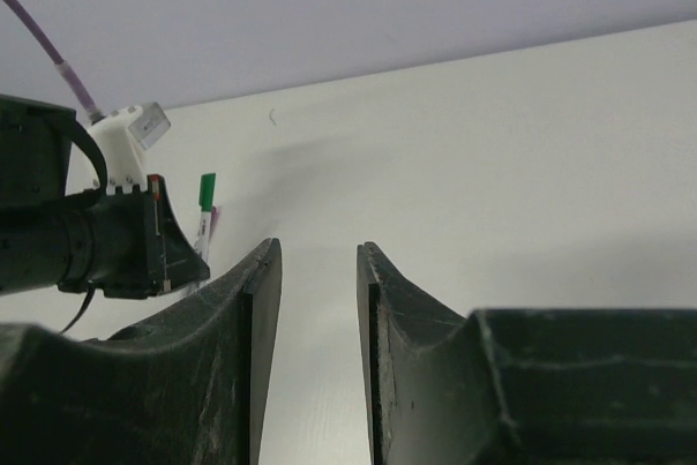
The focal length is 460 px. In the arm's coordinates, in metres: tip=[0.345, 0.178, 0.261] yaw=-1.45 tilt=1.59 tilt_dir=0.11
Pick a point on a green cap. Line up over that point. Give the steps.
Green cap: at (208, 180)
Going straight down, the gripper lands at: (433, 430)
Error right in the picture: about -0.223 m
Error up in the picture: about 0.277 m
Picture right, in the arm's axes = (cos(yaw), sin(yaw)) = (cos(-1.45), sin(-1.45)) = (0.121, -0.993)
Picture up, in the arm's axes = (-sin(yaw), cos(yaw)) = (0.993, 0.121)
Move = error right * picture right + error up * picture up = -0.223 * (0.121, -0.993) + 0.277 * (0.993, 0.121) = (0.248, 0.255) m
New position = tip + move = (0.345, 0.178) + (0.248, 0.255) = (0.593, 0.433) m
Distance to move = sqrt(0.248^2 + 0.255^2) = 0.356 m
Lined up to begin with (within 0.02 m)? 0.356 >= 0.02, so no
